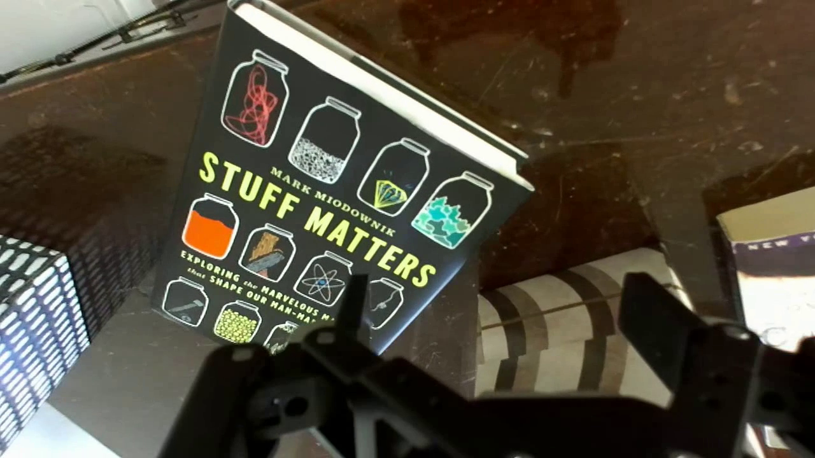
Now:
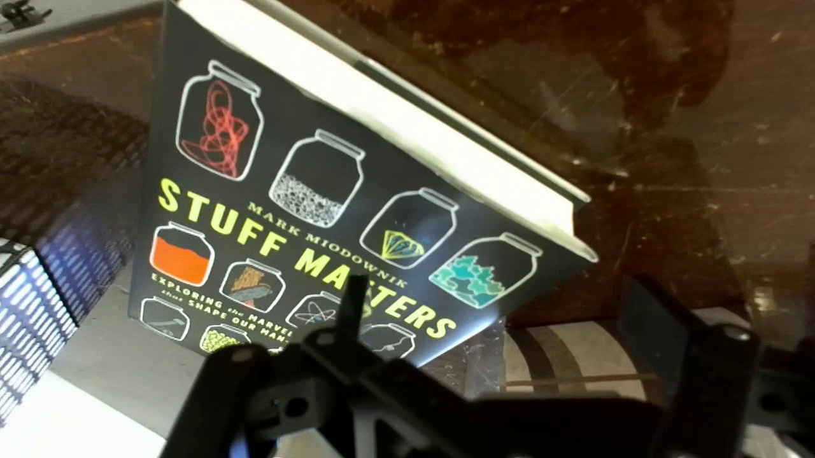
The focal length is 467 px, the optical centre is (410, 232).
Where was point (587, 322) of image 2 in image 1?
[544, 275]
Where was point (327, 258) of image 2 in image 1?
[331, 215]
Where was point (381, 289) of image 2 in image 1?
[374, 240]
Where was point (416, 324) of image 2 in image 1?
[404, 275]
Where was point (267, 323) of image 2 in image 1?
[277, 294]
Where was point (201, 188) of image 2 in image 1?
[235, 158]
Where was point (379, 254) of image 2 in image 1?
[372, 205]
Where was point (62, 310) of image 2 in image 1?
[80, 321]
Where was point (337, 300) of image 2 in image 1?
[339, 260]
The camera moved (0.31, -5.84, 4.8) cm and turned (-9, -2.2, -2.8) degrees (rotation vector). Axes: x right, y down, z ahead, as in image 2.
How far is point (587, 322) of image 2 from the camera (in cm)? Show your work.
Match in image 1: (544, 275)
Lens distortion: small
Corrected for the turn = (544, 275) rotated by (9, 2.2, 2.8) degrees = (563, 209)
Disparity in y = 209 - 322 = -113 px
Pixels from centre = 209 - 232 = -23 px
Depth = (focal length * move down - pixels from centre * move ahead) / disparity = (467 * (-5.84) - (-23) * 4.8) / (-113) = (-2727.28 - (-110.4)) / (-113) = -2616.88 / (-113) = 23.2 cm
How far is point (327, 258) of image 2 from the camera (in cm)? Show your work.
Match in image 1: (331, 215)
Lens distortion: small
Corrected for the turn = (331, 215) rotated by (9, 2.2, 2.8) degrees = (351, 137)
Disparity in y = 137 - 258 = -121 px
Pixels from centre = 137 - 232 = -95 px
Depth = (focal length * move down - pixels from centre * move ahead) / disparity = (467 * (-5.84) - (-95) * 4.8) / (-121) = (-2727.28 - (-456)) / (-121) = -2271.28 / (-121) = 18.8 cm
